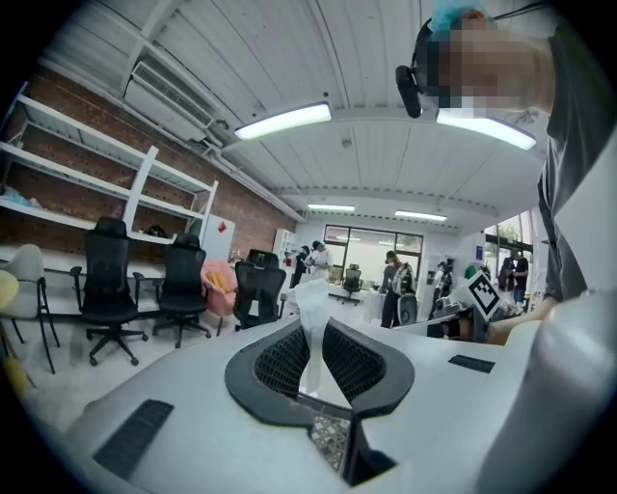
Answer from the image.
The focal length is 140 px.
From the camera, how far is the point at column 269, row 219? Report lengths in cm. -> 411 cm.
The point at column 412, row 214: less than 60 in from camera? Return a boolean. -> false
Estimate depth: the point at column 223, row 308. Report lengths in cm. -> 156 cm from the camera.
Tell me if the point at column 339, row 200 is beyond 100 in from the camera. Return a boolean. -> true
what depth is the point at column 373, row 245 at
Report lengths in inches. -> Somewhere near 179 in.
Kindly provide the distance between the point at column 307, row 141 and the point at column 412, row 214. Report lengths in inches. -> Roughly 106 in.
